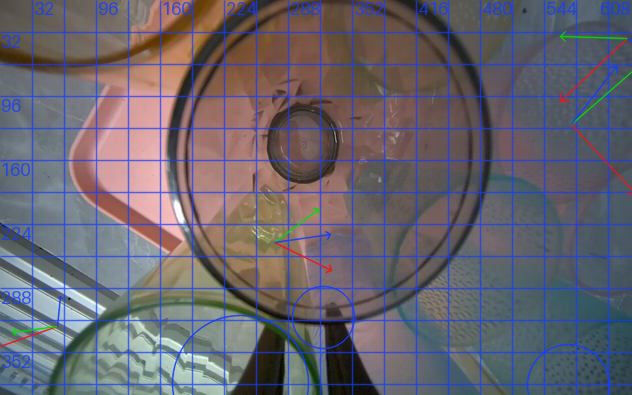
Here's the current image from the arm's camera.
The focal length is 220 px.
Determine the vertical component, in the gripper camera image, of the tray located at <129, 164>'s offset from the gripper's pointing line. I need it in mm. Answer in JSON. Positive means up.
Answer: {"up_mm": 26}
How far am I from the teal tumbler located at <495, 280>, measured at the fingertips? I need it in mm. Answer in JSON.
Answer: {"value_mm": 87}
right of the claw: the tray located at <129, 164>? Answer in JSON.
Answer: {"value": false}
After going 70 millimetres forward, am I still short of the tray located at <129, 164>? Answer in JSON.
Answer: {"value": true}
